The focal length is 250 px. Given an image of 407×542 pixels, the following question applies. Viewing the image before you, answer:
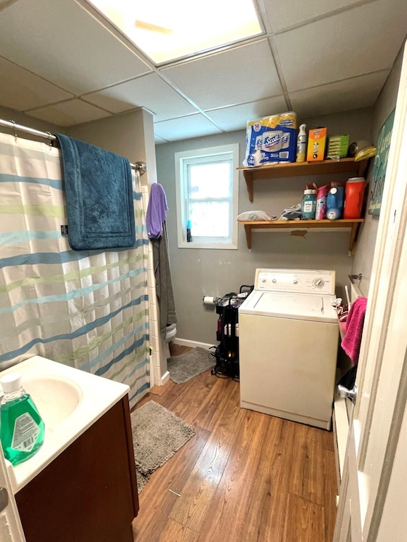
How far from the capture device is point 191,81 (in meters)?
1.54

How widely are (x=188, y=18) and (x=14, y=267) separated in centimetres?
136

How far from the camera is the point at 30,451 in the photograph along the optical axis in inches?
28.0

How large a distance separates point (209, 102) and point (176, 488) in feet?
7.95

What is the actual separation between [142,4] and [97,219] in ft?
3.23

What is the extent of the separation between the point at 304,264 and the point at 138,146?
168cm

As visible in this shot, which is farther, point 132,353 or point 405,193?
point 132,353

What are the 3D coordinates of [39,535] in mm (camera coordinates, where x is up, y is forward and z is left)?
(-770, 687, 475)

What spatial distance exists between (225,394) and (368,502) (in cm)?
180

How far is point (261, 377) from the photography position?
1875 mm

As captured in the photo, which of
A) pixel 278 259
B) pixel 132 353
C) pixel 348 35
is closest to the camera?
pixel 348 35

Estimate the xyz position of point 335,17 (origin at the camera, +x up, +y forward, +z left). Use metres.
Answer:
(1.01, 1.09, -0.53)

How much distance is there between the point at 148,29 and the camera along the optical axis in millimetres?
1194

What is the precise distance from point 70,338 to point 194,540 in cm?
119

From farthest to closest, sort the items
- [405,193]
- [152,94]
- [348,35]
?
[152,94] > [348,35] > [405,193]

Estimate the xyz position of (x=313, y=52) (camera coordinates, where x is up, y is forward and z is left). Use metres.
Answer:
(1.04, 1.30, -0.53)

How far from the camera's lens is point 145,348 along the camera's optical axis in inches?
86.0

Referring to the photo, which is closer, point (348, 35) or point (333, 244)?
point (348, 35)

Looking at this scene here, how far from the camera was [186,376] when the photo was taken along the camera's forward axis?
7.92 ft

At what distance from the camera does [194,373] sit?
97.5 inches

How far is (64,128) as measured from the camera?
222cm

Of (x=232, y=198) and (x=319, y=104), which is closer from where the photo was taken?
(x=319, y=104)

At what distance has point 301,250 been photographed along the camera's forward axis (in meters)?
2.31
